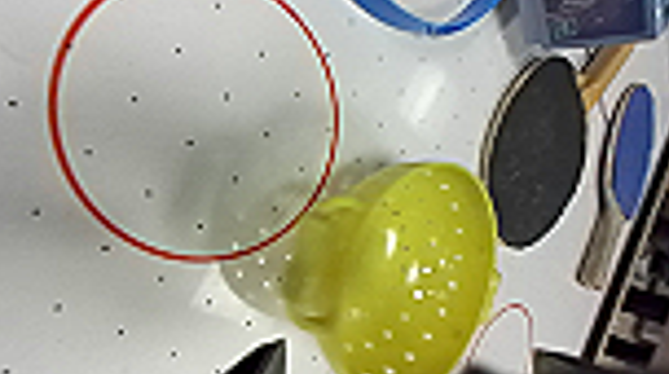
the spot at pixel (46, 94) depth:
0.129 m
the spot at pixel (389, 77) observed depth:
0.214 m
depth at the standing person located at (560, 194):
standing person not found
